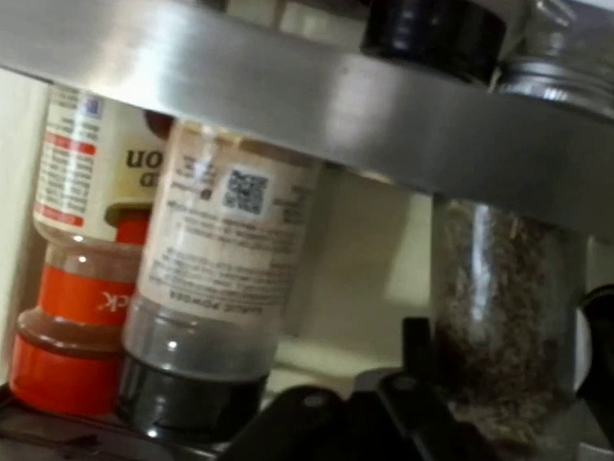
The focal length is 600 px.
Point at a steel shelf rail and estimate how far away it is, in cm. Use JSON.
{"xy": [357, 105], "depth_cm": 13.7}
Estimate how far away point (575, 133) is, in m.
0.14
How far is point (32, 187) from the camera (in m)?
0.20
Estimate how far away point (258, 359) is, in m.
0.17
